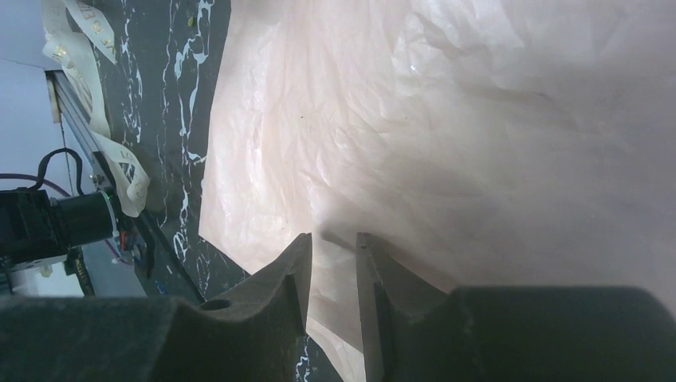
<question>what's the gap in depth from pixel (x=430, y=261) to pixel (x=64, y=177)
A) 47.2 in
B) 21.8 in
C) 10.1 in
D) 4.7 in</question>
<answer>B) 21.8 in</answer>
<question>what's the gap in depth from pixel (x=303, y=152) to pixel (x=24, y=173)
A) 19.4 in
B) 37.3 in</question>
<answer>A) 19.4 in</answer>
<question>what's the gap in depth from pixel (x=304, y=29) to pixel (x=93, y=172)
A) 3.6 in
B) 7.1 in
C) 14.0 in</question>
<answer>C) 14.0 in</answer>
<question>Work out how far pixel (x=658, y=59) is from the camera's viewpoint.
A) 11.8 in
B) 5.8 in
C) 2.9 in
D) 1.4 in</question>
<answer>C) 2.9 in</answer>
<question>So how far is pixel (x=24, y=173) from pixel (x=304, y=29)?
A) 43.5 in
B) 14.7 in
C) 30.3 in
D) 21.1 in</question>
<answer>C) 30.3 in</answer>
